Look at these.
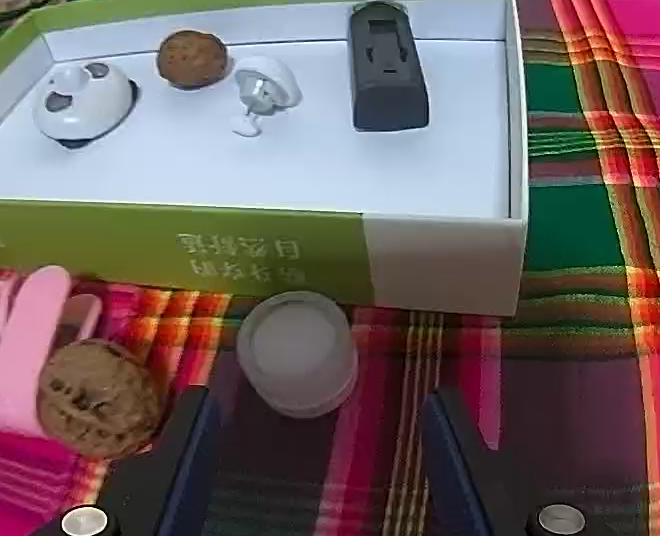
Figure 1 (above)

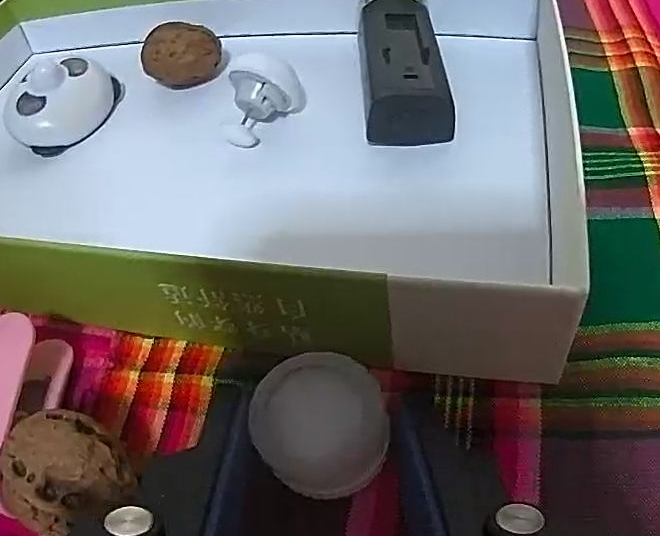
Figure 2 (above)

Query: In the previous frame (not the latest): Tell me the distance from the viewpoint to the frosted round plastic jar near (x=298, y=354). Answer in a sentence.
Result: The frosted round plastic jar near (x=298, y=354) appears at a camera distance of 14.1 cm.
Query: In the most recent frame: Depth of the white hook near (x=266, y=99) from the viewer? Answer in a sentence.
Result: The depth of the white hook near (x=266, y=99) is 18.8 cm.
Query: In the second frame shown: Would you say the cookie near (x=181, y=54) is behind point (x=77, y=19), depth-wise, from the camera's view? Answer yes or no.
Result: No.
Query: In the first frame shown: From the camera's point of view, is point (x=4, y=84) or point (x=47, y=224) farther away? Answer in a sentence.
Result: Of point (x=47, y=224) and point (x=4, y=84), the one farther from the camera is point (x=4, y=84).
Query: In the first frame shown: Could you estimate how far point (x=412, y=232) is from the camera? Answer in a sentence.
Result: The depth of point (x=412, y=232) is 13.9 cm.
